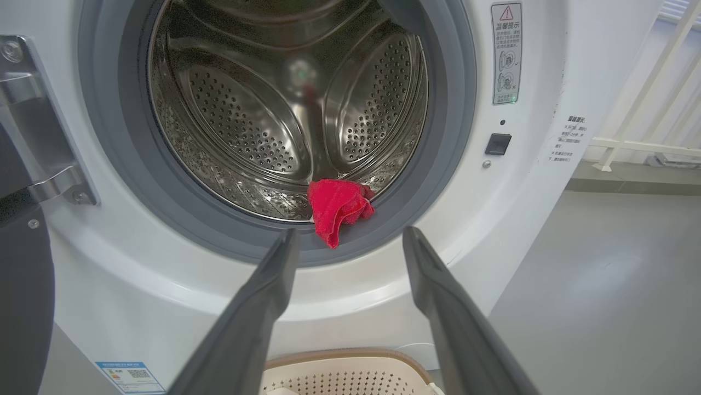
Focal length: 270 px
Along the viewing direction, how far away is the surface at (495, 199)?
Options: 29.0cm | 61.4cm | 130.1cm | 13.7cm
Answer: 29.0cm
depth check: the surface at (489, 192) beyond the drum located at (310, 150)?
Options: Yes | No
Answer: No
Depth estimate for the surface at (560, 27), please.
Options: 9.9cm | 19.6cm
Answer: 19.6cm
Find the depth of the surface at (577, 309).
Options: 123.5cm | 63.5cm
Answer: 63.5cm
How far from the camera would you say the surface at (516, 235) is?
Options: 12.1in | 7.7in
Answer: 12.1in
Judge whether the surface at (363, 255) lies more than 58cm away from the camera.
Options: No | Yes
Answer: No
